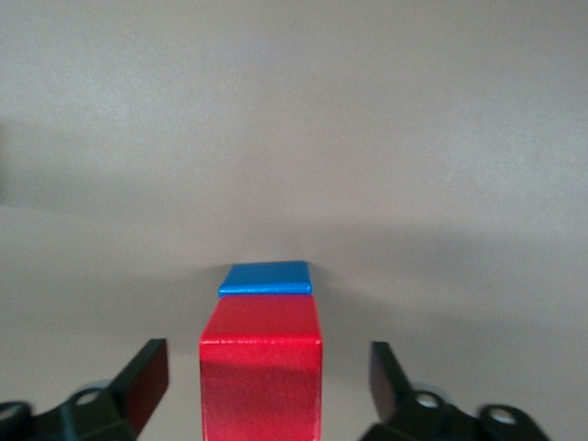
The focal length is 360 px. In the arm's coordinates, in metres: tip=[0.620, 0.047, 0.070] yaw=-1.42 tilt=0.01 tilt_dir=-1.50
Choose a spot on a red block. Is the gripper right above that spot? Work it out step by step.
Red block: pixel (260, 340)
Going straight down, the gripper lands at: (272, 351)
Gap right in the picture ~ -0.003 m
Gap up in the picture ~ 0.019 m
Picture right, in the arm's axes = (cos(yaw), sin(yaw)) = (cos(-1.42), sin(-1.42)) = (0.150, -0.989)
Picture up, in the arm's axes = (-sin(yaw), cos(yaw)) = (0.989, 0.150)
Move = gap right * picture right + gap up * picture up = -0.003 * (0.150, -0.989) + 0.019 * (0.989, 0.150) = (0.018, 0.006) m
New position = tip + move = (0.620, 0.047) + (0.018, 0.006) = (0.638, 0.053) m
Length of the move = sqrt(0.018**2 + 0.006**2) = 0.019 m
Lined up (within 0.02 m)? 0.019 < 0.02, so yes
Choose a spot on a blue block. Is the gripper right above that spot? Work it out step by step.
Blue block: pixel (268, 277)
Going straight down, the gripper lands at: (272, 351)
Gap right in the picture ~ -0.004 m
Gap up in the picture ~ 0.025 m
Picture right, in the arm's axes = (cos(yaw), sin(yaw)) = (cos(-1.42), sin(-1.42)) = (0.150, -0.989)
Picture up, in the arm's axes = (-sin(yaw), cos(yaw)) = (0.989, 0.150)
Move = gap right * picture right + gap up * picture up = -0.004 * (0.150, -0.989) + 0.025 * (0.989, 0.150) = (0.024, 0.008) m
New position = tip + move = (0.620, 0.047) + (0.024, 0.008) = (0.644, 0.055) m
Length of the move = sqrt(0.024**2 + 0.008**2) = 0.025 m
Lined up (within 0.02 m)? 0.025 >= 0.02, so no
